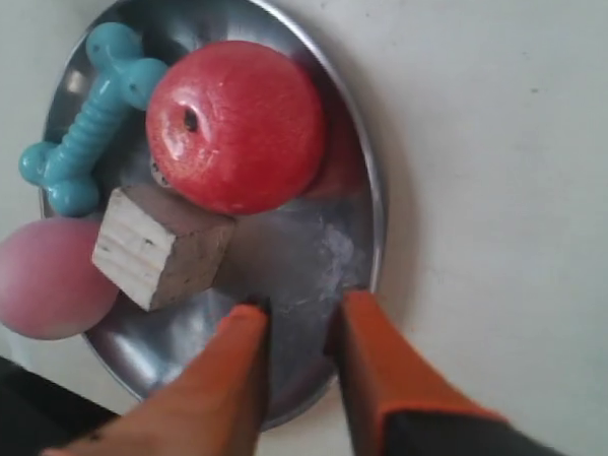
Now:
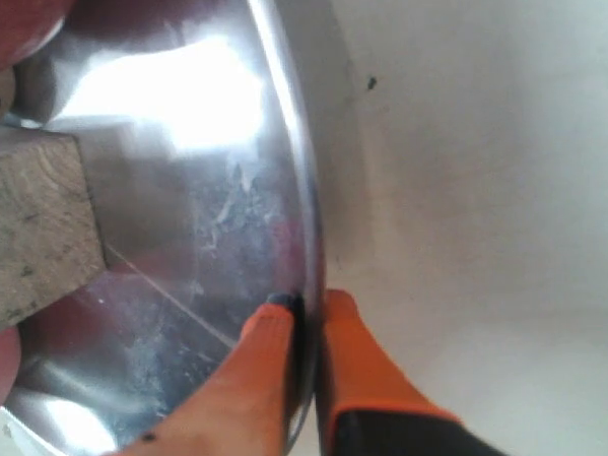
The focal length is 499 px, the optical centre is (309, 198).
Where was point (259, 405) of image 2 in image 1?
on the gripper
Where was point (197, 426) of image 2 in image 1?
on the gripper
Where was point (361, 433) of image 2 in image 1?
on the gripper
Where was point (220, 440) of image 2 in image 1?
on the gripper
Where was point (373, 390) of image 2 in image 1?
on the gripper
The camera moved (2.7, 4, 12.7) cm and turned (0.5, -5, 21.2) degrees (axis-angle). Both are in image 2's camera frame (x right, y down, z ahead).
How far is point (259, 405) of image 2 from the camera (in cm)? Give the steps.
In image 1: it moves with the camera, so can't triangulate
Depth ≈ 7.2 cm
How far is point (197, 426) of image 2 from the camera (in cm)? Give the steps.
In image 1: it moves with the camera, so can't triangulate
Depth ≈ 6.6 cm
